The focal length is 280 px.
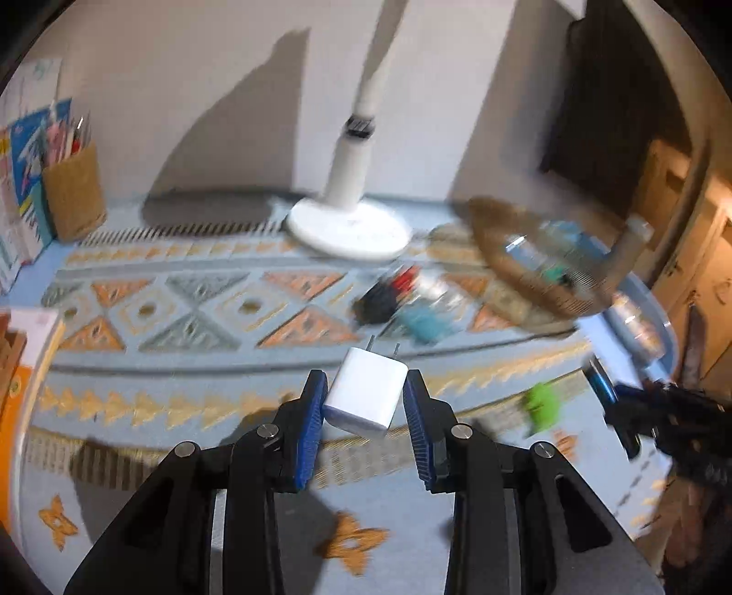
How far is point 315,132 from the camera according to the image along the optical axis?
1.118 ft

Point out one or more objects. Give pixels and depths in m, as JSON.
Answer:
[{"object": "white charger", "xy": [365, 395], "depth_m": 0.104}]

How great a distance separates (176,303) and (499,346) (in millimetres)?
309

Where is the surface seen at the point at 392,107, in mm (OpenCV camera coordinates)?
(43, -289, 335)

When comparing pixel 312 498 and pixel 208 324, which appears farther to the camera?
pixel 208 324

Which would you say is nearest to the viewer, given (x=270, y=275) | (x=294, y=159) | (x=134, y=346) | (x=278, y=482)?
(x=278, y=482)

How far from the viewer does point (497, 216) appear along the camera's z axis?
0.419 m

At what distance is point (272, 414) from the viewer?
0.539 feet

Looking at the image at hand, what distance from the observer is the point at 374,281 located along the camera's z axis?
291 mm

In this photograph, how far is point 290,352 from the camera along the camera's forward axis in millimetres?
203

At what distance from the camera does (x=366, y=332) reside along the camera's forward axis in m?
0.236

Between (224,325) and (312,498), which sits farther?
(224,325)

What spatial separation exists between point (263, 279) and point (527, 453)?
0.811ft

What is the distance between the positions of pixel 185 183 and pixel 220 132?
0.095m

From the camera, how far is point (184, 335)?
18.8 cm

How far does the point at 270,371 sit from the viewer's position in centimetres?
18.7

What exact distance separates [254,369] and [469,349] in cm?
18.7

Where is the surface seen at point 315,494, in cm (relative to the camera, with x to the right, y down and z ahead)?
(-2.7, 10.8, 13.3)
